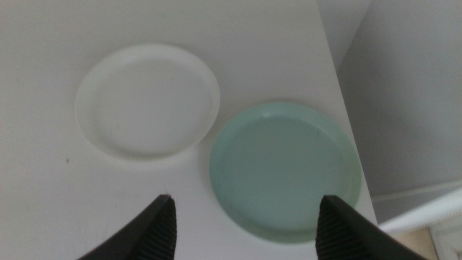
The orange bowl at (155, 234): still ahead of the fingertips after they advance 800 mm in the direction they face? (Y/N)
Can't see any orange bowl.
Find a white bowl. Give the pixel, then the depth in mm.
(148, 99), 456 mm
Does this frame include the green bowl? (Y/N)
Y.
